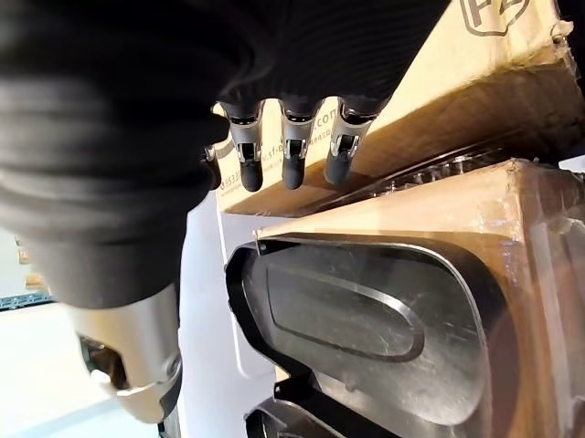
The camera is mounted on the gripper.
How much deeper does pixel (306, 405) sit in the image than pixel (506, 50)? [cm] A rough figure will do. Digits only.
13
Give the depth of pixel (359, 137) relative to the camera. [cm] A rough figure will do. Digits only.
13
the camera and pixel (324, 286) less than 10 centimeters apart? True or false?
false
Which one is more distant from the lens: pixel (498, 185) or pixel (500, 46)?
pixel (498, 185)
